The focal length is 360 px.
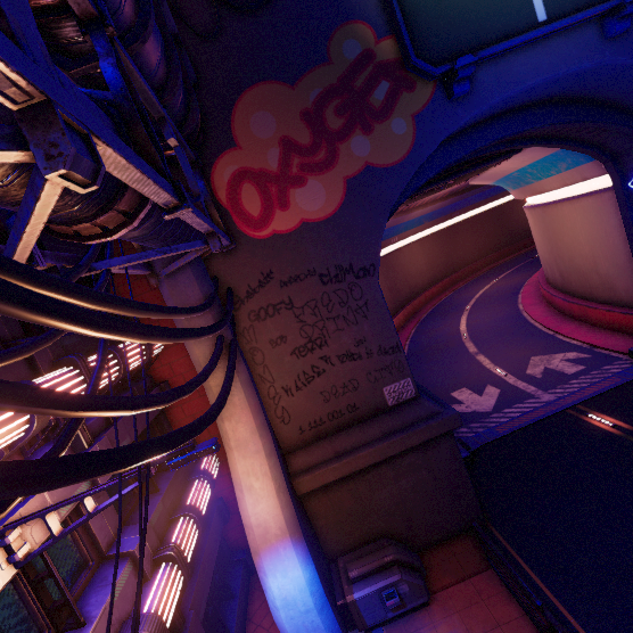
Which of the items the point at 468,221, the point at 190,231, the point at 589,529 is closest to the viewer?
the point at 190,231

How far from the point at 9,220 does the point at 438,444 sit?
11244 mm

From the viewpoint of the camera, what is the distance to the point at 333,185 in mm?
10434

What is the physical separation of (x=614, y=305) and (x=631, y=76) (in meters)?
12.9

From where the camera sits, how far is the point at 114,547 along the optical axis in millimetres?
7513

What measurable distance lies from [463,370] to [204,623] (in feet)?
62.0

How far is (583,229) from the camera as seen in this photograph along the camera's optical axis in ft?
68.0

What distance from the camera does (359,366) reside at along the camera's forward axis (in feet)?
36.2

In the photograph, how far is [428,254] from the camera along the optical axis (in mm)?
48760

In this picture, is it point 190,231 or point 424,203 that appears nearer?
point 190,231

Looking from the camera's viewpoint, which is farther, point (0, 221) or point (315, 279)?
point (315, 279)

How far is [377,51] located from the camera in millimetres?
10215

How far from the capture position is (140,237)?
573 centimetres

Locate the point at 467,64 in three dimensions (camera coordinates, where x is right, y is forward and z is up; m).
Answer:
(3.96, 9.71, 6.63)

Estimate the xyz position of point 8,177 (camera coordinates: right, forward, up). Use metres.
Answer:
(-2.27, 2.65, 1.03)

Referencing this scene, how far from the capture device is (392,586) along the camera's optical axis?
30.8ft

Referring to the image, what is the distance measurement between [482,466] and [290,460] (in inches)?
321

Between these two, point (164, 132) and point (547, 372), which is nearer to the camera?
point (164, 132)

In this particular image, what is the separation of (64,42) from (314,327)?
7.90 m

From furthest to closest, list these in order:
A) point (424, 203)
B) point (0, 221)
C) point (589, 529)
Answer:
point (424, 203), point (589, 529), point (0, 221)

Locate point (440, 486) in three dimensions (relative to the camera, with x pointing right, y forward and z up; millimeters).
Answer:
(3789, 11246, -5236)

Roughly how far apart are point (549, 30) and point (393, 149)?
16.3ft

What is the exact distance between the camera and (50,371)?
704 cm
